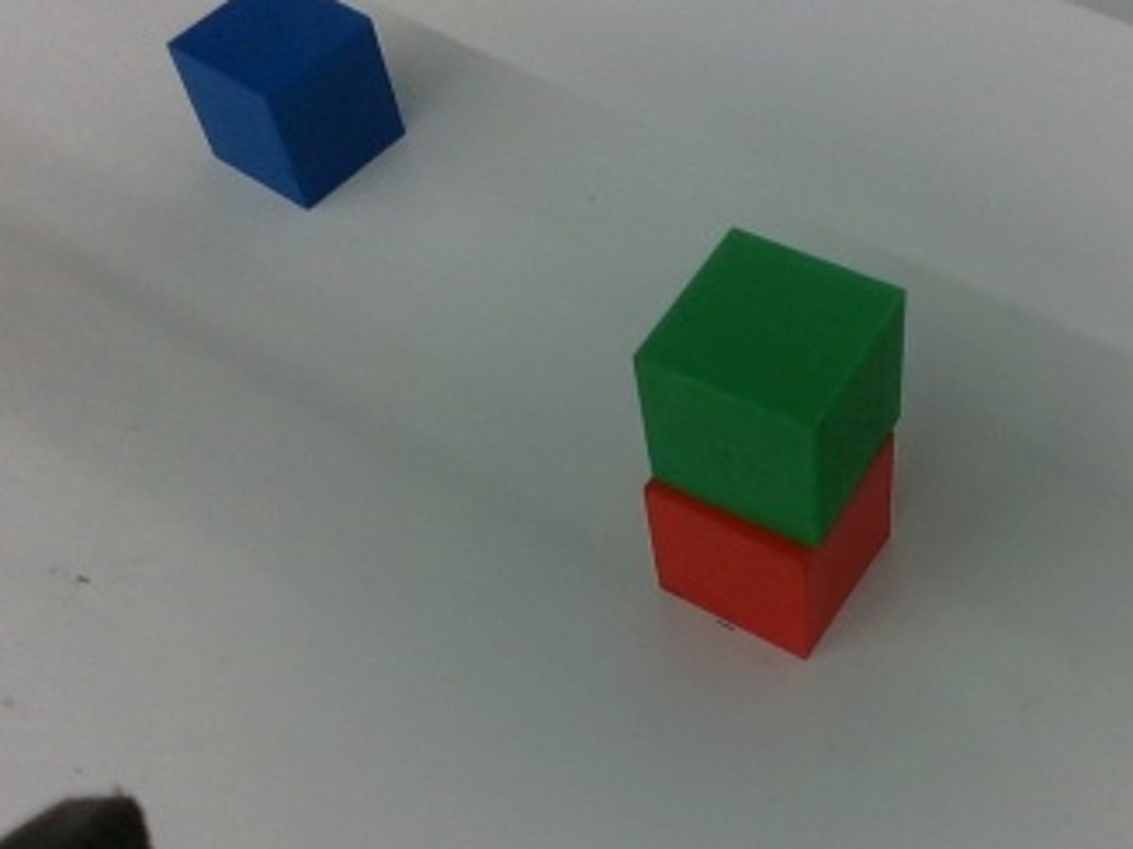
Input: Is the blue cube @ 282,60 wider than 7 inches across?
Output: no
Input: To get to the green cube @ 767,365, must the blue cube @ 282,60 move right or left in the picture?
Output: right
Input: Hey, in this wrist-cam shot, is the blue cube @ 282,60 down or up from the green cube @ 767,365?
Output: up
